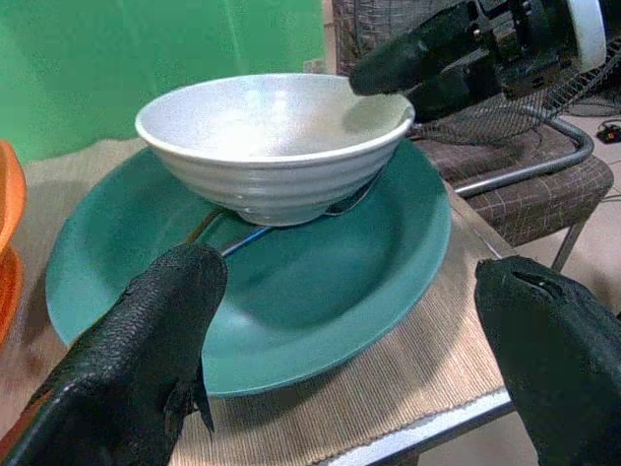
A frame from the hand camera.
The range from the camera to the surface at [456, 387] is 0.17 m.
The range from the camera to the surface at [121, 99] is 0.35 m.
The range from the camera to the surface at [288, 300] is 0.21 m.
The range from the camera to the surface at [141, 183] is 0.26 m.
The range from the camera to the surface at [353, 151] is 0.16 m.
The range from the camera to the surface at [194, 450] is 0.16 m.
